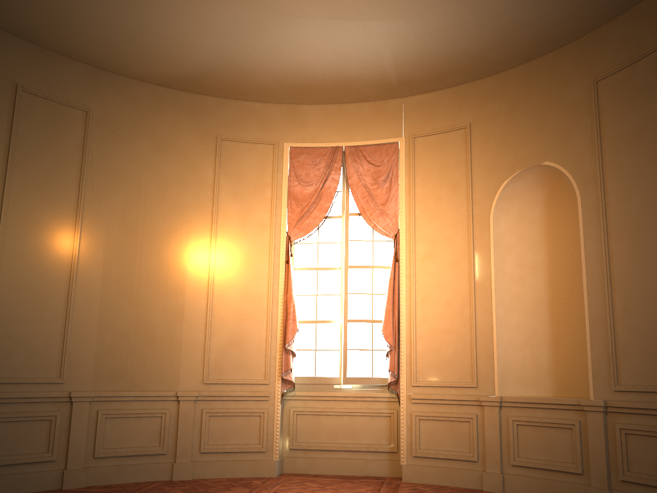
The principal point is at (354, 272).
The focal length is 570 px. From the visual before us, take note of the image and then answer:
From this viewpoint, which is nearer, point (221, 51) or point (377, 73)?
point (221, 51)

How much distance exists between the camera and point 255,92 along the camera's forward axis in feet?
21.5

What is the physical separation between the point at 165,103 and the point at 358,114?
2210mm

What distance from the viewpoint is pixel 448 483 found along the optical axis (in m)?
5.65

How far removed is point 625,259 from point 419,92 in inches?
119

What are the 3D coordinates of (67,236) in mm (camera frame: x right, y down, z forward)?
(-2851, -359, 5638)

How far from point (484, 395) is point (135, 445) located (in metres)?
3.54

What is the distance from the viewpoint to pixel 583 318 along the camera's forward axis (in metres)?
5.46

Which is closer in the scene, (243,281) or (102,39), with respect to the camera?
(102,39)

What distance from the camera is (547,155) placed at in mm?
5551

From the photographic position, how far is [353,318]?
6.42 meters

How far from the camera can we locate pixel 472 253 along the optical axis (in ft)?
19.4

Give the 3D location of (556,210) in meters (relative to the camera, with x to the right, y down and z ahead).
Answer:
(2.08, -0.64, 5.87)

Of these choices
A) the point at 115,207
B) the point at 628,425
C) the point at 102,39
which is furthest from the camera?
the point at 115,207

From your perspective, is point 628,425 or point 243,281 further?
point 243,281

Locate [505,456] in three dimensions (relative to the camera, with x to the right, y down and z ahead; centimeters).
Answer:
(143, 174, 542)

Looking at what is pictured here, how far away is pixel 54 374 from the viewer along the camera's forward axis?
5.41 meters

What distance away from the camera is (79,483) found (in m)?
5.36

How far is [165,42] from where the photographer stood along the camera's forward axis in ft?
18.3

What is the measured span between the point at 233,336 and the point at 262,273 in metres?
0.77

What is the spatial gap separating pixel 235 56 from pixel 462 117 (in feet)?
8.20

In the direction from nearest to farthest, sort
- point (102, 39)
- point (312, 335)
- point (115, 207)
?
point (102, 39) → point (115, 207) → point (312, 335)

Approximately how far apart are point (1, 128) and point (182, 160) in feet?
5.72
